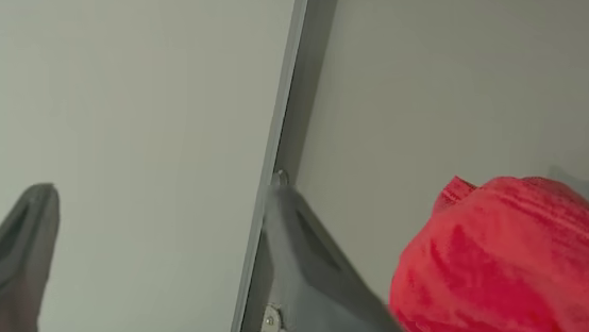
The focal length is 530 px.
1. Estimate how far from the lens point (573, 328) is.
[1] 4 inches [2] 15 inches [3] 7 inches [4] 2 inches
[2] 15 inches
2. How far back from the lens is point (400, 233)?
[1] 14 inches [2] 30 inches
[2] 30 inches
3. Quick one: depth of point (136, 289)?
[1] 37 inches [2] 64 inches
[1] 37 inches
